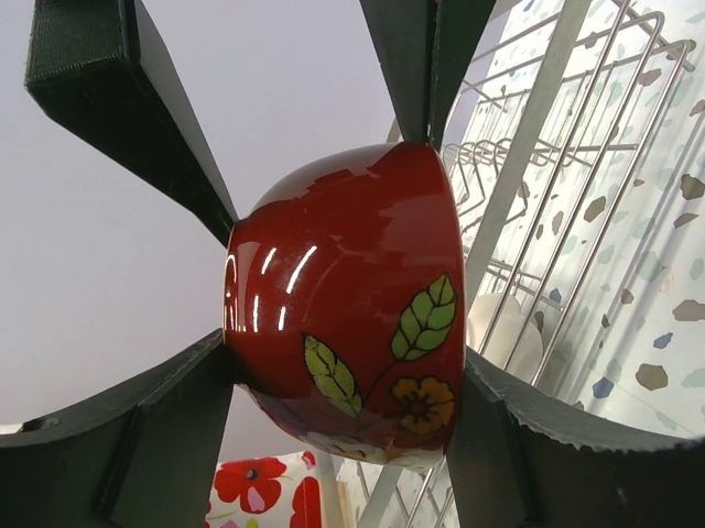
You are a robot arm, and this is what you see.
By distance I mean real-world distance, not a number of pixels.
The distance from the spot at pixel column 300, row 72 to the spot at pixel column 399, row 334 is 53.8 cm.
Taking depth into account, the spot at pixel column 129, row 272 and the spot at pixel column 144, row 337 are 9.3 cm apart.
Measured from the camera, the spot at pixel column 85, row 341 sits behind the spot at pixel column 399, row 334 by 47.1 cm.
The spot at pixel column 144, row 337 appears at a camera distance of 59.0 cm.
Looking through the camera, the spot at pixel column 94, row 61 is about 9.3 cm away.
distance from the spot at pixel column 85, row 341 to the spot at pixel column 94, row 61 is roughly 59.2 cm
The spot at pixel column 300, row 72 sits 55.9 cm from the camera.
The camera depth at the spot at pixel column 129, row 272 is 56.7 cm.
